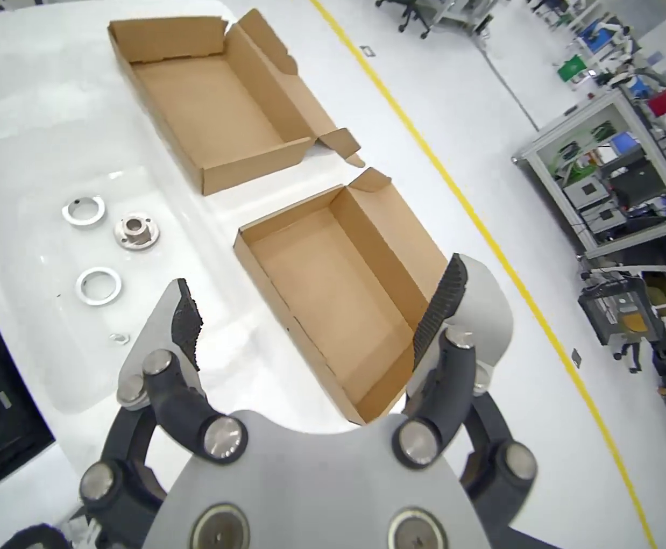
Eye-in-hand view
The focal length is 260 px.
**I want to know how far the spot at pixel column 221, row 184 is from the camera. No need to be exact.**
41 cm

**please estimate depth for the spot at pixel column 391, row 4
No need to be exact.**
248 cm

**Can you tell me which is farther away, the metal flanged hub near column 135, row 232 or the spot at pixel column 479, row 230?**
the spot at pixel column 479, row 230

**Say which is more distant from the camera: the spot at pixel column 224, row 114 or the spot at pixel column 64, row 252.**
the spot at pixel column 224, row 114

